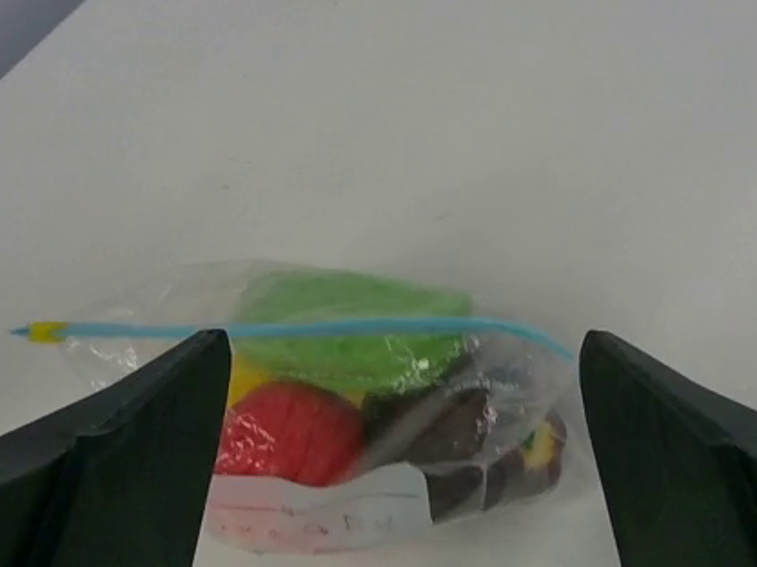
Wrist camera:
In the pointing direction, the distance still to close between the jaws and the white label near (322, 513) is 1.3 centimeters.
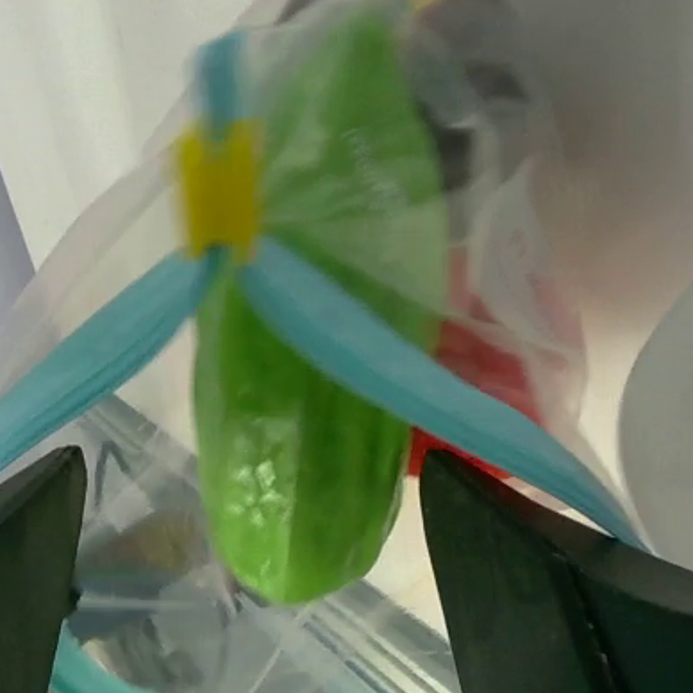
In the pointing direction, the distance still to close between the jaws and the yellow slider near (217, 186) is 2.3 centimeters.
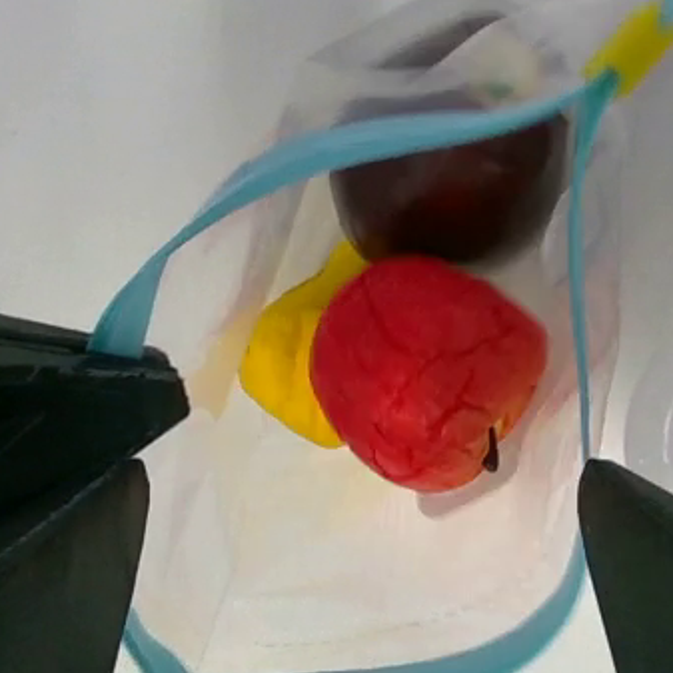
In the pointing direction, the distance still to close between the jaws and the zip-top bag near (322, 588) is 7.7 centimeters.
